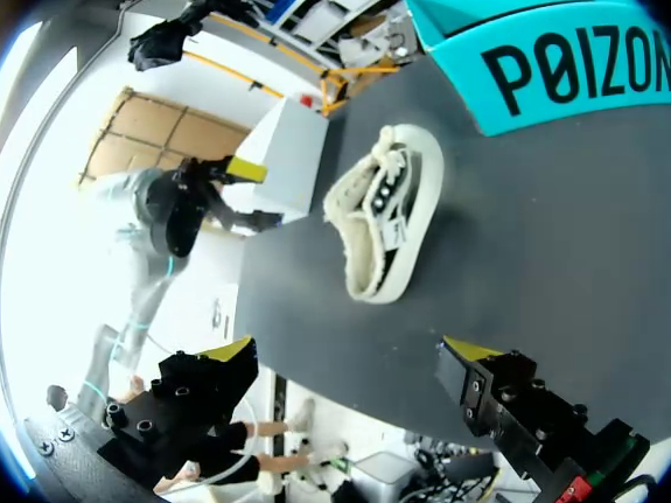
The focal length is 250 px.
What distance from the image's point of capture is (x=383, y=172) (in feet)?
0.900

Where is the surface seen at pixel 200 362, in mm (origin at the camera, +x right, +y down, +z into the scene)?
(-48, 38, 71)

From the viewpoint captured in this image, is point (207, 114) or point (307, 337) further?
point (207, 114)

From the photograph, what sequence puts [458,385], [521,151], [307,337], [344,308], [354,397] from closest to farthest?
[458,385] → [521,151] → [354,397] → [344,308] → [307,337]

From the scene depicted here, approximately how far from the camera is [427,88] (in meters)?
0.365

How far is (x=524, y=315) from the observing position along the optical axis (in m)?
0.187

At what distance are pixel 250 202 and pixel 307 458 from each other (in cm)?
165.9

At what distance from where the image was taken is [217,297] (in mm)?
1497

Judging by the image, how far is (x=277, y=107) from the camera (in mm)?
577

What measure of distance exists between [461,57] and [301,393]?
1.859m

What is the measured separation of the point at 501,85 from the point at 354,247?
0.912 ft

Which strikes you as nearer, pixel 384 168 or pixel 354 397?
pixel 384 168

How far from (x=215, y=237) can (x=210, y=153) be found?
1.881ft

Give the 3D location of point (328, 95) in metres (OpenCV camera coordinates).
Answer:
(-0.087, -1.499, 2.035)

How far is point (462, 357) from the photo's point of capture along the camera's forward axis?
8.1cm

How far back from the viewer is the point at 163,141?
1.221m

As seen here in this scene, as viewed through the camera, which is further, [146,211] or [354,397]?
[354,397]

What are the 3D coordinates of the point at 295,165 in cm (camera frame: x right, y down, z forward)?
(-9.2, -19.8, 54.0)

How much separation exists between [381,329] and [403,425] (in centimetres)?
13.9

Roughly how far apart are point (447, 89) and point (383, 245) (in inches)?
12.24

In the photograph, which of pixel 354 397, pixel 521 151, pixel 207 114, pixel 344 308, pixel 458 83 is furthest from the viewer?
pixel 207 114

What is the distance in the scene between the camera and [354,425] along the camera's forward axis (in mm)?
1143

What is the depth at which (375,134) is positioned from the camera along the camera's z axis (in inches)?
17.59
